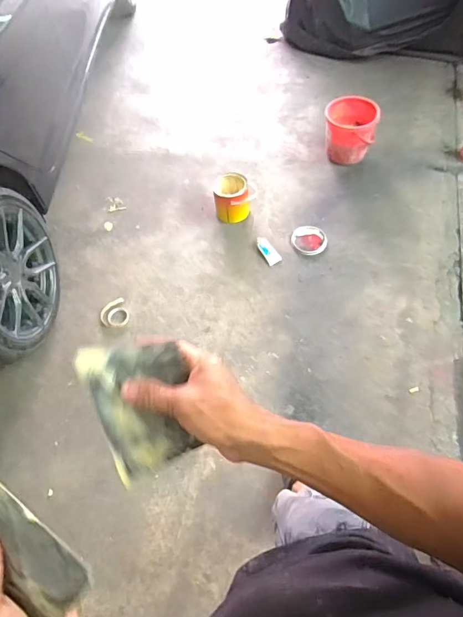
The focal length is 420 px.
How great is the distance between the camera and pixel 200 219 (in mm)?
1907

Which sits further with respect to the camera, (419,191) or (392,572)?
(419,191)

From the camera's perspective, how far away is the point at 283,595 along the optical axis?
373mm

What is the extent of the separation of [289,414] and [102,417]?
111.0 centimetres

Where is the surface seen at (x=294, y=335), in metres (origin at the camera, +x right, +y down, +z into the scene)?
(0.241, 0.102, 1.590)

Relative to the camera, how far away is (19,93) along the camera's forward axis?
180.1 centimetres

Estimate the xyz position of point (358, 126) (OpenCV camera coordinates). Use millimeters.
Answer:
(561, -803, 1849)

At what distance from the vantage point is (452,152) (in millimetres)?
2043

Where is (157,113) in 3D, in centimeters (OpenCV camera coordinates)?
(-41.7, -109.1, 234.7)

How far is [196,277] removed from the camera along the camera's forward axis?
175.3 centimetres

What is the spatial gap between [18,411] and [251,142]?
163.2 centimetres

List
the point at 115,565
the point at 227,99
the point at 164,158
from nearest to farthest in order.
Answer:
the point at 115,565 → the point at 164,158 → the point at 227,99

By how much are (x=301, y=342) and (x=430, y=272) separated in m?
0.626

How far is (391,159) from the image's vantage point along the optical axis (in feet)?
6.571

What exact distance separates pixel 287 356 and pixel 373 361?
30.9 centimetres

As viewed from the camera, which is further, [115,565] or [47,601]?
[115,565]

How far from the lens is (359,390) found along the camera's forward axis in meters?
1.468

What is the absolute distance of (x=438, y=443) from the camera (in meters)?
1.399

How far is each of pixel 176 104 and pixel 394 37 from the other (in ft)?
4.197

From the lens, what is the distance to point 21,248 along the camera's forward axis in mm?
1491

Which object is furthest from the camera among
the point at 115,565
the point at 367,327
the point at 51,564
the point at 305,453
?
the point at 367,327

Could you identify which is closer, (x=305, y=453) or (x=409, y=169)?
(x=305, y=453)

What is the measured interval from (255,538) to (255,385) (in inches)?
18.76
